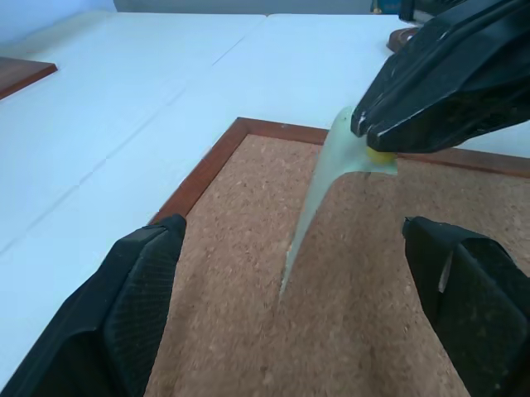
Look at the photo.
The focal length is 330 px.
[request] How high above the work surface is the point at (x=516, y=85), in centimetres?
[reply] Relative to the work surface, the height of the point at (x=516, y=85) is 11.3 cm.
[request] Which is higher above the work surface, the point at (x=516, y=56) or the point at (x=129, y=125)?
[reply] The one that's higher is the point at (x=516, y=56).
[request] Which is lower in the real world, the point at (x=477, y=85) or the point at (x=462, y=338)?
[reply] The one that's lower is the point at (x=462, y=338).
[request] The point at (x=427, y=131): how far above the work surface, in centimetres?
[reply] Relative to the work surface, the height of the point at (x=427, y=131) is 10.4 cm.
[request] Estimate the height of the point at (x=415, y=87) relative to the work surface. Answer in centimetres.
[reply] The point at (x=415, y=87) is 11.2 cm above the work surface.
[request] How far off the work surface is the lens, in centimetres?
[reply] The camera is 14.8 cm above the work surface.
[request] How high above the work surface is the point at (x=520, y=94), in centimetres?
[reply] Measured up from the work surface, the point at (x=520, y=94) is at 11.1 cm.
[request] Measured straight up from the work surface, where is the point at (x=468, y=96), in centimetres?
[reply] Measured up from the work surface, the point at (x=468, y=96) is at 11.2 cm.
